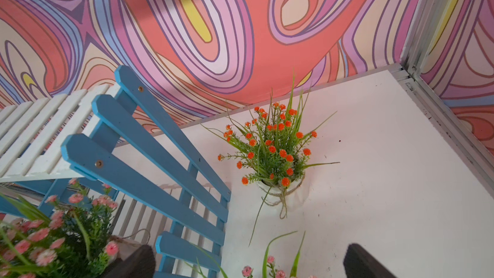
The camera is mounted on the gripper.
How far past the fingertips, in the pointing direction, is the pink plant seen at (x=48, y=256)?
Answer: about 2.2 inches
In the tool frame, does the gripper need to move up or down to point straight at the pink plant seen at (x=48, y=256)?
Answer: down
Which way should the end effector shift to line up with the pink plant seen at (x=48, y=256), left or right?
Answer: left
